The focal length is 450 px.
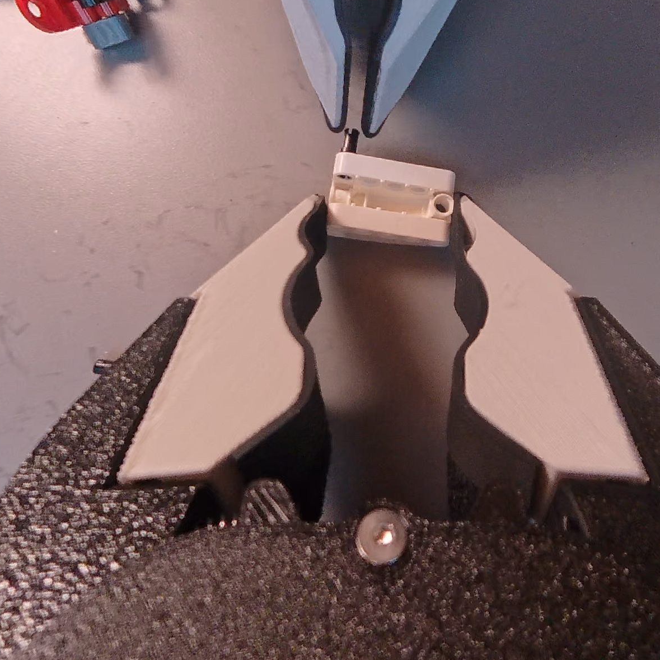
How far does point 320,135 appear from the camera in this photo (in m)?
0.152

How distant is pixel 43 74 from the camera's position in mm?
163

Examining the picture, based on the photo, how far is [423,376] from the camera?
5.72 inches

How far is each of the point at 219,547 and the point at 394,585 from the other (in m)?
0.020

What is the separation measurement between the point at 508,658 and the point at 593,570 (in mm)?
13

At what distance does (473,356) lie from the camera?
0.262 feet

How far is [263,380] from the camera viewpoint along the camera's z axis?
3.19 inches

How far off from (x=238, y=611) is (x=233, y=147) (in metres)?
0.140

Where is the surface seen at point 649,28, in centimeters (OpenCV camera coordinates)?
(12.3, -11.6, 14.1)

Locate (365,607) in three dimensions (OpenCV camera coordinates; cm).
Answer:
(0.4, 2.8, 5.2)

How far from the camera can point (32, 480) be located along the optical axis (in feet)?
0.242

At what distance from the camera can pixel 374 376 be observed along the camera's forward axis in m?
0.147

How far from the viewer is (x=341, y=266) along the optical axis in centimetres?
15.0

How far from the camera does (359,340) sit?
0.486 feet

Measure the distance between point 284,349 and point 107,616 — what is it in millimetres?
42

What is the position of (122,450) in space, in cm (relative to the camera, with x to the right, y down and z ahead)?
(-2.9, 1.6, 7.4)
